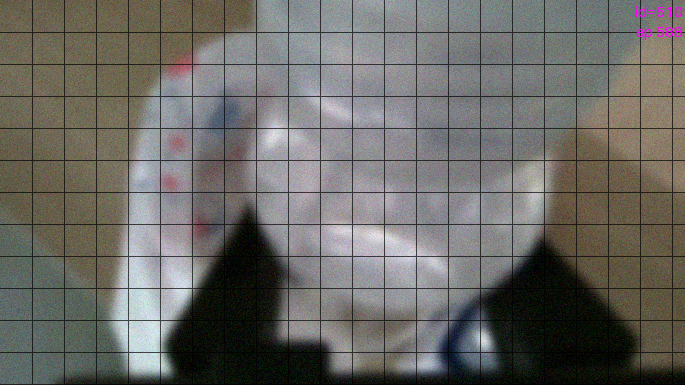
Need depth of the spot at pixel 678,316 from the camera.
33.1 centimetres
